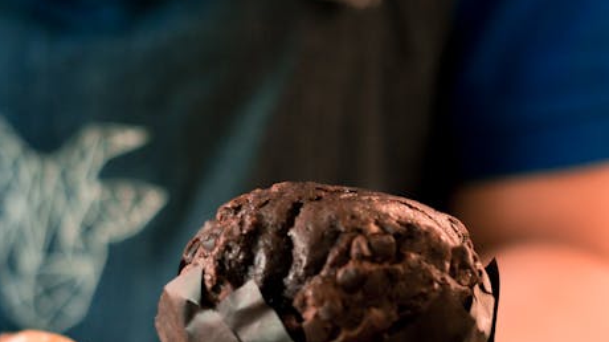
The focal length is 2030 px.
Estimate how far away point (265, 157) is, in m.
0.743
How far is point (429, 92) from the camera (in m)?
0.770
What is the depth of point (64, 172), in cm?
75.3
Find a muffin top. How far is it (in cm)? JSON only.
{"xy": [335, 261], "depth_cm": 48.5}
